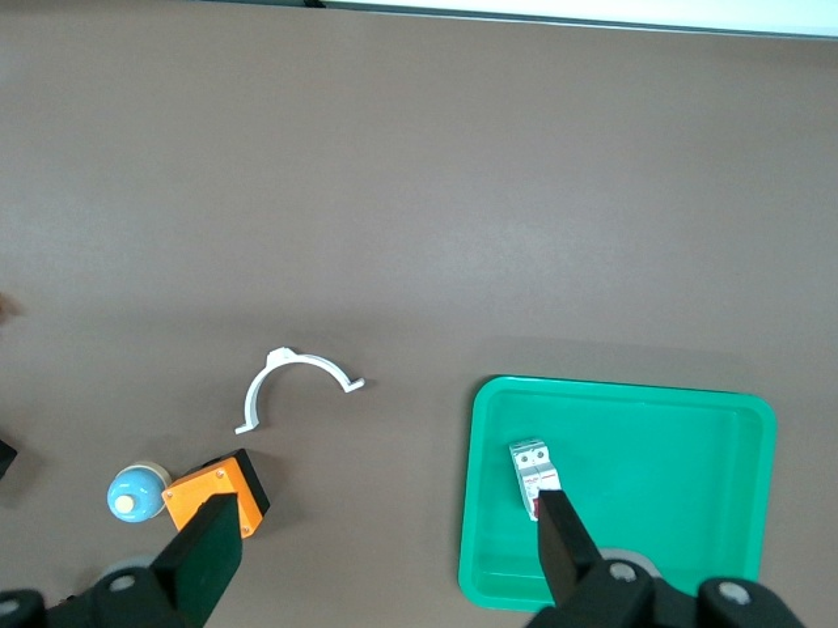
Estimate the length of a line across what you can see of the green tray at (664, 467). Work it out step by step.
Physical span ≈ 32.8 cm
Edges: (466, 489), (765, 512)
Apparent span = √((765 − 466)² + (512 − 489)²) = 300 px
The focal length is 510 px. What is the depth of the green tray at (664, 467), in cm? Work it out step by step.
Distance = focal length × physical span ÷ apparent span = 510 × 32.8 ÷ 300 = 55.8 cm
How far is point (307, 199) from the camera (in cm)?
55.7
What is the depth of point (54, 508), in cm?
58.4
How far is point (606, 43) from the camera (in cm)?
54.4
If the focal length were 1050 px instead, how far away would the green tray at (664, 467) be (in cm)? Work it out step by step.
Distance = focal length × physical span ÷ apparent span = 1050 × 32.8 ÷ 300 = 114.8 cm
